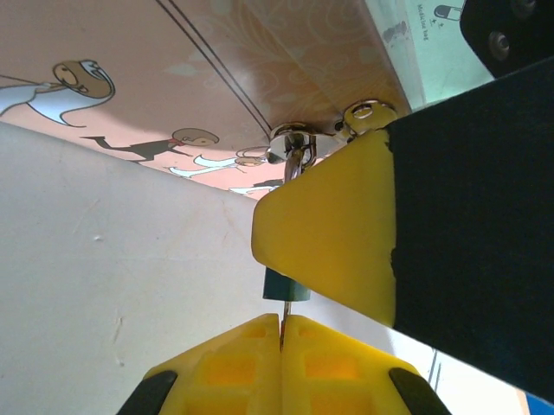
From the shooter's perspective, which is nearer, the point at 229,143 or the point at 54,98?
the point at 54,98

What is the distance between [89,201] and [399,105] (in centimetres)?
8.8

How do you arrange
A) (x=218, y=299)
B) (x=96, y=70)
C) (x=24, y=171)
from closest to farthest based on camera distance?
1. (x=96, y=70)
2. (x=24, y=171)
3. (x=218, y=299)

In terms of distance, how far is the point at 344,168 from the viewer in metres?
0.063

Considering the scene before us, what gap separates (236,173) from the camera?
12.7 centimetres

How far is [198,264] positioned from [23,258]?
6.1cm

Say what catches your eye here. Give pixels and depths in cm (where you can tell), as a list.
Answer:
- clasp (363, 115): 8.2 cm
- thin key (286, 309)

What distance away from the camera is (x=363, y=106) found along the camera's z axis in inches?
3.09

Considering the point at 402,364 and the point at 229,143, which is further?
the point at 229,143

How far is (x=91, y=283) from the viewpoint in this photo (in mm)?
94

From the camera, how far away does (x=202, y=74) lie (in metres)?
0.065

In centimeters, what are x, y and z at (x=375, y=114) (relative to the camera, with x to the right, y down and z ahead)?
(2.4, -2.2, 8.2)

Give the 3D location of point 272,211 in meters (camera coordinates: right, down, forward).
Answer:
(-0.001, 0.001, 0.074)

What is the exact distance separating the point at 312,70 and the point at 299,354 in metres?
0.056

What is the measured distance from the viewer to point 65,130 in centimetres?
8.6

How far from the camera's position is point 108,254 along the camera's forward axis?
3.95 inches

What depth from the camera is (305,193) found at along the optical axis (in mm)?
69
